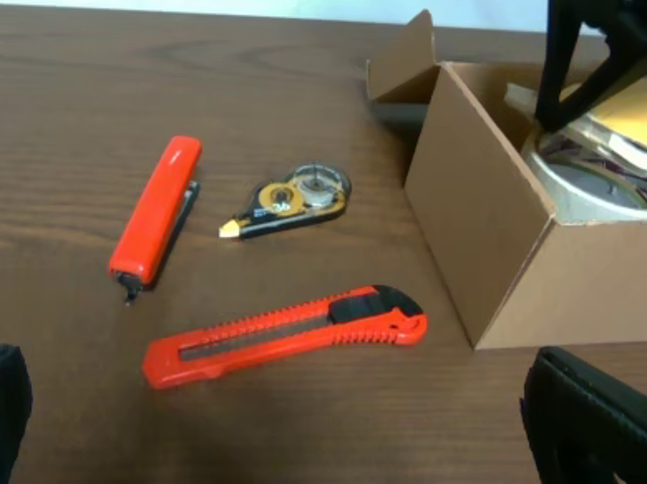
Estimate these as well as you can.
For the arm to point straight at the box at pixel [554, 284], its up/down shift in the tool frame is 8.0 centimetres down.
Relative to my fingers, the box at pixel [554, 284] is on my right.
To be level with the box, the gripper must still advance 13.6 centimetres.
